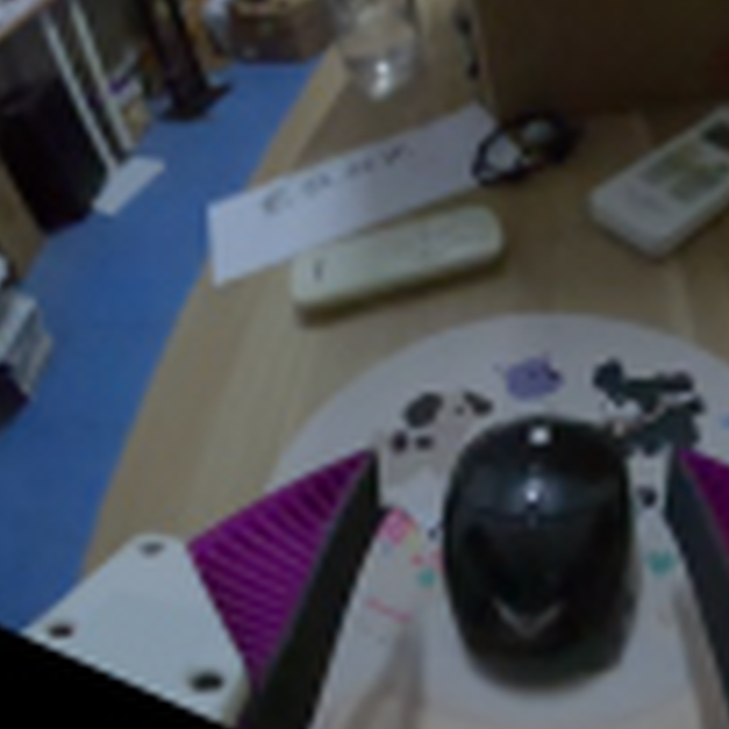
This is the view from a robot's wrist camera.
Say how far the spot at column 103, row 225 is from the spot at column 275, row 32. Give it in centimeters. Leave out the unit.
106.7
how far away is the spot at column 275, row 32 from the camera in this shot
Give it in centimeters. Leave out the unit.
226.1
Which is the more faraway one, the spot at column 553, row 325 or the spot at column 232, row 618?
spot at column 553, row 325
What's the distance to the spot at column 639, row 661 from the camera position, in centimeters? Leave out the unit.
18.8
